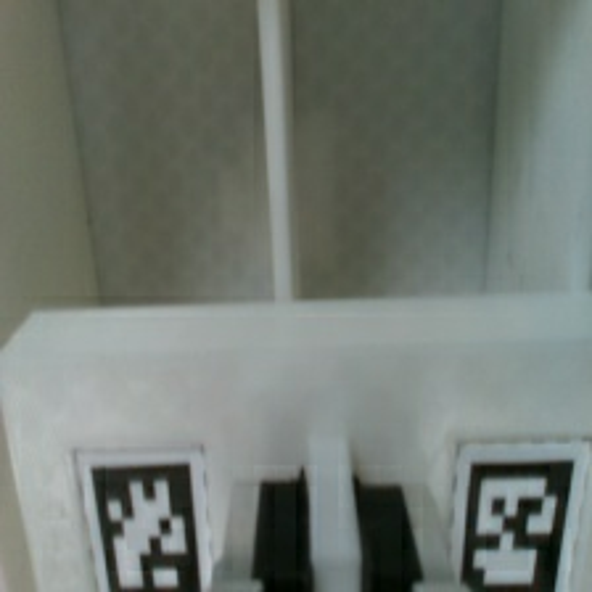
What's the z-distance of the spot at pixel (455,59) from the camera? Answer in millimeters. It's 119 millimeters away.
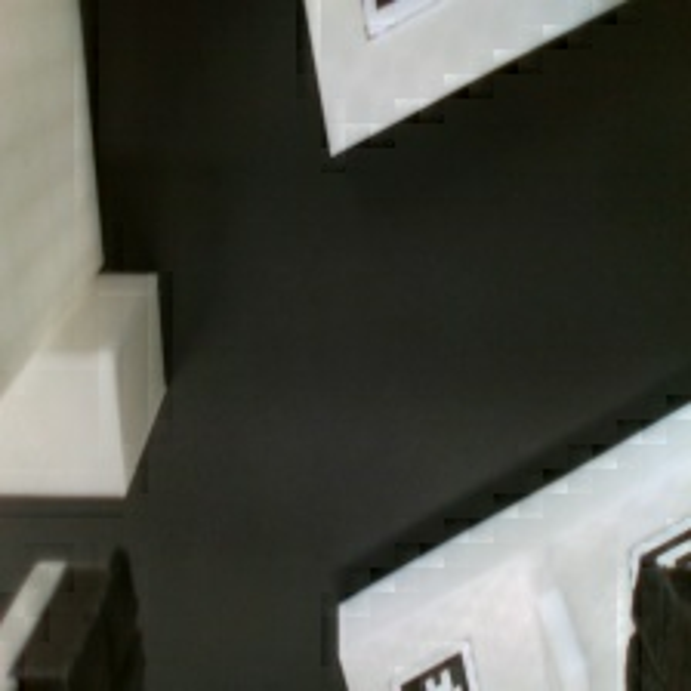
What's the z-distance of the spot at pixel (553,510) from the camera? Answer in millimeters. It's 147 millimeters away.
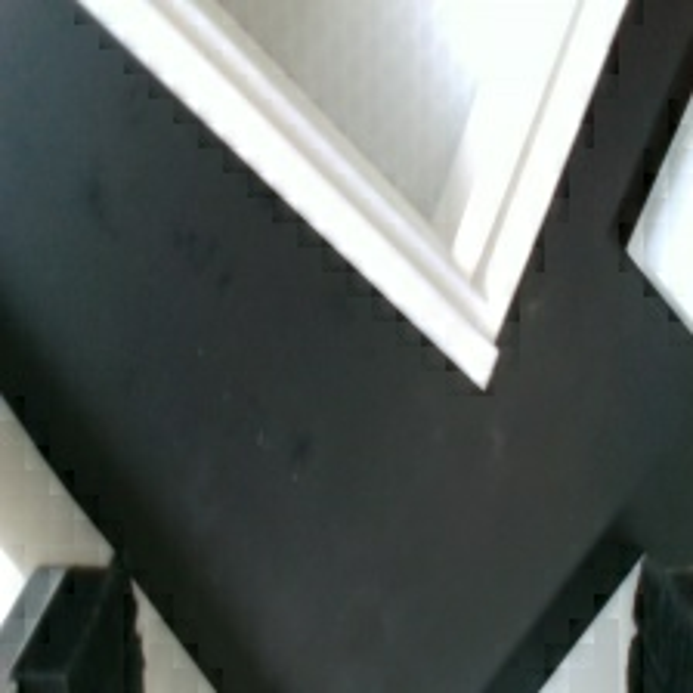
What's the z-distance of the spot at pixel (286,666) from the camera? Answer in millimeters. It's 197 millimeters away.
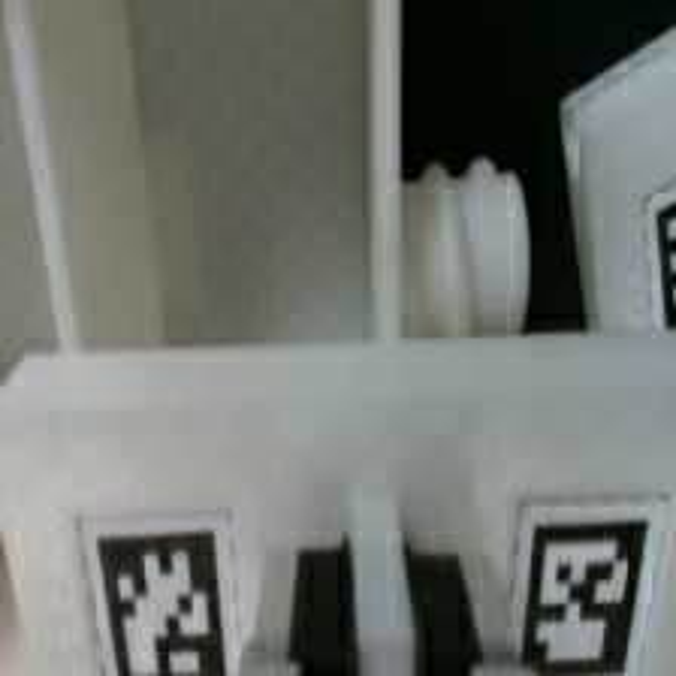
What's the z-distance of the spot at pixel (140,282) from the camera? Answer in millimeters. It's 120 millimeters away.
